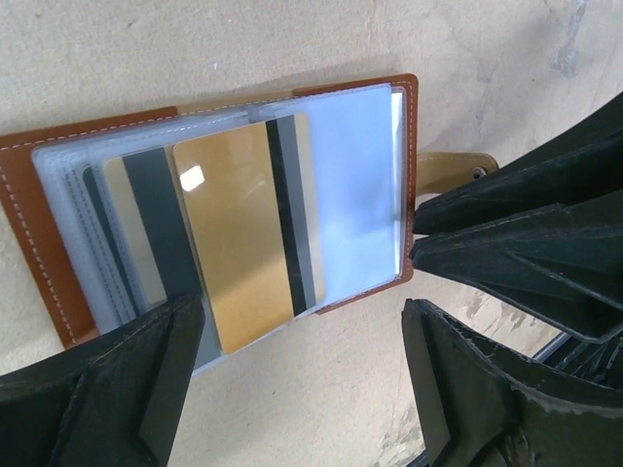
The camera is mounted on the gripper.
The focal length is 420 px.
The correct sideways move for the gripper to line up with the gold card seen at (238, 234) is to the left.
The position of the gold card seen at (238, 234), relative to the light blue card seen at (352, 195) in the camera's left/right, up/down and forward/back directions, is 43 mm to the left, 17 mm down and 25 mm back.
